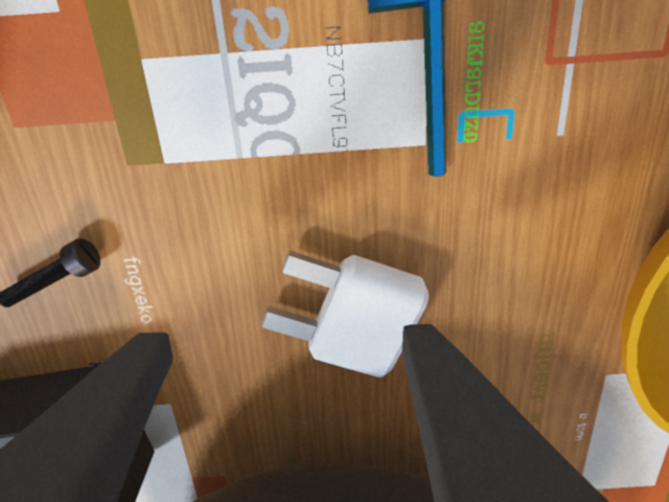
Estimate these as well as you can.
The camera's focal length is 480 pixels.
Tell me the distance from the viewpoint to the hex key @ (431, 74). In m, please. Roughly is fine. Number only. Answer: 0.13
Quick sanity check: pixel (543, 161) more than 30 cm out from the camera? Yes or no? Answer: no
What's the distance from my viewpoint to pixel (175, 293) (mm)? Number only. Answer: 165
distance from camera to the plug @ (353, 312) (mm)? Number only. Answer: 152
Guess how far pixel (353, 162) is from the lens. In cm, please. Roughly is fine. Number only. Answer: 15
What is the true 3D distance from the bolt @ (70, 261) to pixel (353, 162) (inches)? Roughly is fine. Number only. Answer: 4
